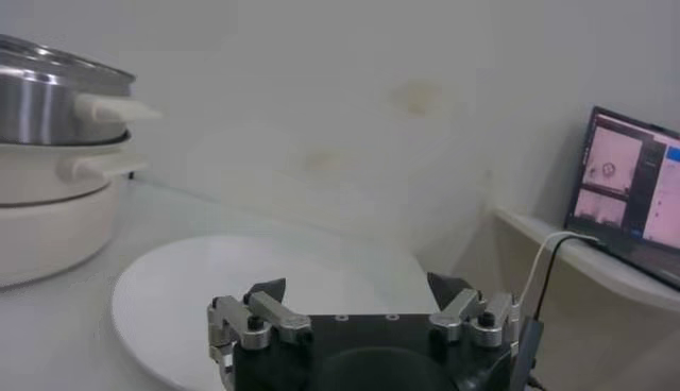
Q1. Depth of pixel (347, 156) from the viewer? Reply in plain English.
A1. The photo places pixel (347, 156) at a depth of 728 millimetres.

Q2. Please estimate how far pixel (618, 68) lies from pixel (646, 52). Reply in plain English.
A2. The estimated distance from pixel (646, 52) to pixel (618, 68) is 61 millimetres.

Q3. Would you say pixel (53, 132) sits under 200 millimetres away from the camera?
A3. No

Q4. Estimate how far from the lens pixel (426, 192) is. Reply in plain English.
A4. From the viewpoint of this photo, pixel (426, 192) is 759 millimetres away.

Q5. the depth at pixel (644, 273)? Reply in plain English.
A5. Pixel (644, 273) is at a depth of 510 millimetres.

